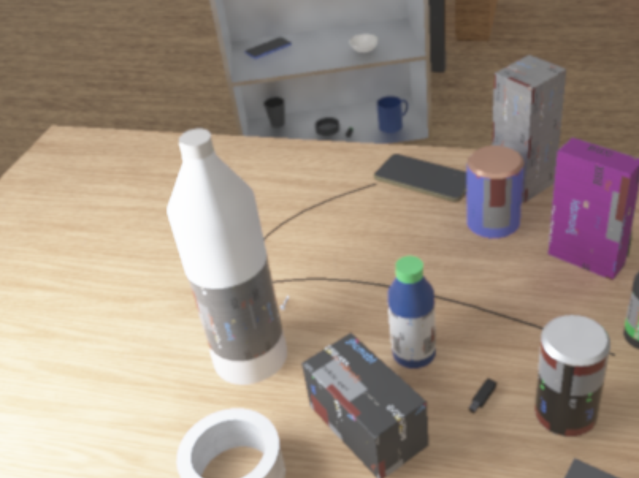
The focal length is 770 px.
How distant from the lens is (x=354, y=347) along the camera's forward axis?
83.0 cm

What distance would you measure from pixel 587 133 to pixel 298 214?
1814mm

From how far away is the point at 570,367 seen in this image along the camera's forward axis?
28.58 inches

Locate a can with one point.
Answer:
[493,192]

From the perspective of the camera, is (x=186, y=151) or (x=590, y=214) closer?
(x=186, y=151)

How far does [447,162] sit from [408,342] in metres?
0.426

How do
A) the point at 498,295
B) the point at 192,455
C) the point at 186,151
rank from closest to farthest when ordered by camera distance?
the point at 186,151 → the point at 192,455 → the point at 498,295

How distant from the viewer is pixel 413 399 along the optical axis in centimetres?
76.7

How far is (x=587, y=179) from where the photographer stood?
90.2cm

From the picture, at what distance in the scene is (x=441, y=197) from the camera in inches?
44.47

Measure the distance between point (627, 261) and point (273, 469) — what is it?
0.534 m

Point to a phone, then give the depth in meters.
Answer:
[424, 178], 1.165 meters

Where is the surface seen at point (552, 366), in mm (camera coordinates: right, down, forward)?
(226, 124, 740)

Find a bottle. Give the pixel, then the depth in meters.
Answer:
[411,315], 0.838 meters

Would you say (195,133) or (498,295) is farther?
(498,295)

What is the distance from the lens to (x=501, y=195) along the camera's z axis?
0.999 m

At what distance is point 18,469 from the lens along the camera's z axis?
0.856 m

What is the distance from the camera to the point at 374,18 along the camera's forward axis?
273.2cm

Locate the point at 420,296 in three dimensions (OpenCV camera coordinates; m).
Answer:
(0.110, 0.062, 0.830)

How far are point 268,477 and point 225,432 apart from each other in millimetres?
84
